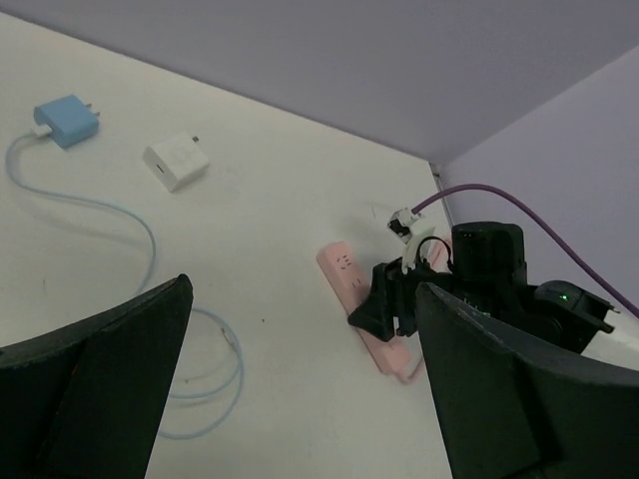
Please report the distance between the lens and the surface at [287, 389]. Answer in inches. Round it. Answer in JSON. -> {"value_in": 18}
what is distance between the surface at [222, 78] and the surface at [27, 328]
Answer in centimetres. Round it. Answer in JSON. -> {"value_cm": 41}
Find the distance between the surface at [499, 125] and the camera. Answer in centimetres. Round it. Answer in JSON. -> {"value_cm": 83}
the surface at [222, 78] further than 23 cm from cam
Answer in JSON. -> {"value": true}
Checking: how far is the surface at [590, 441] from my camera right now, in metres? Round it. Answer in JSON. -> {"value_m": 0.06}
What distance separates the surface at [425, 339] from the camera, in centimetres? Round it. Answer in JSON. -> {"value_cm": 13}
